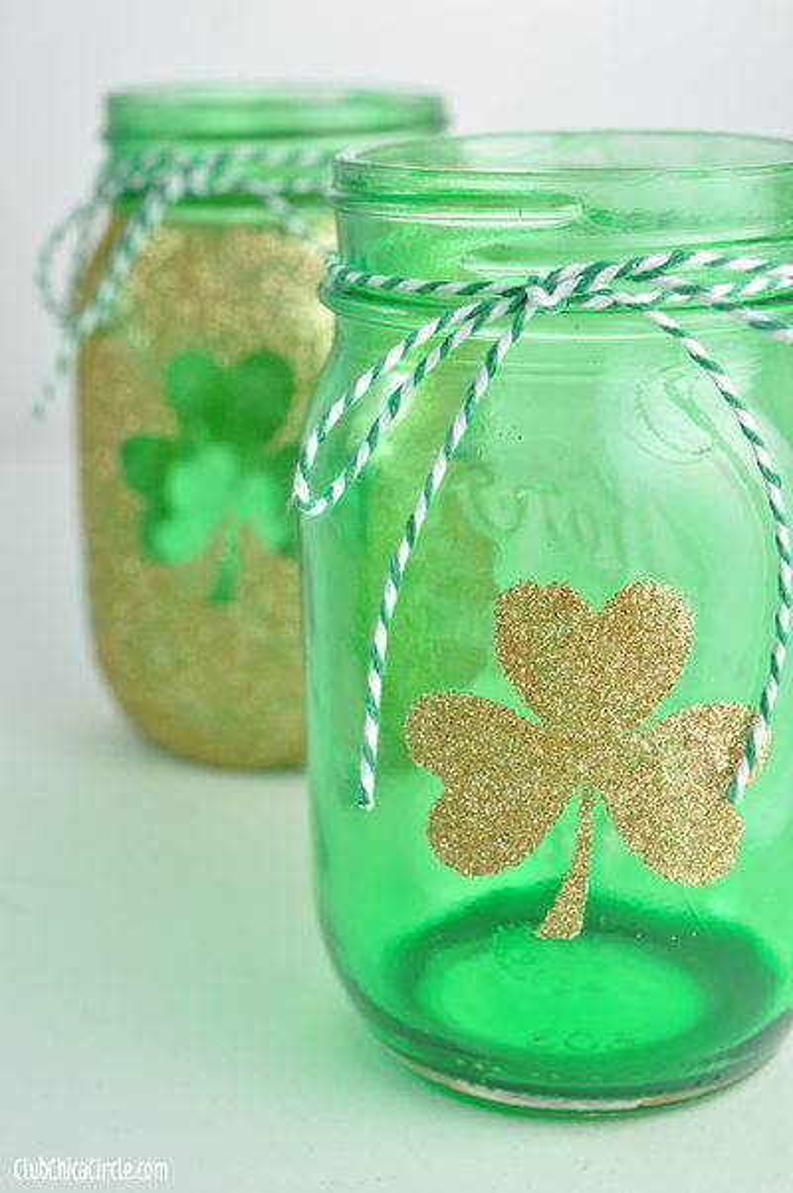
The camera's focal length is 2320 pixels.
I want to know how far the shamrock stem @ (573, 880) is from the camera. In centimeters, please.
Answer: around 34.7 centimeters
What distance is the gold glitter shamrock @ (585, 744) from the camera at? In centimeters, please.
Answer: around 34.4 centimeters
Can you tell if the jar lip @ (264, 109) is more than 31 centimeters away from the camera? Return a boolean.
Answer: true
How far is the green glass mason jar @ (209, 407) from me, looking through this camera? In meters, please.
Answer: around 0.457 meters
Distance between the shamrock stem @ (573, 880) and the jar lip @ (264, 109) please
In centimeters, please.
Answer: around 19.1 centimeters
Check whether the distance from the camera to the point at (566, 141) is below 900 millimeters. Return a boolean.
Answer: true
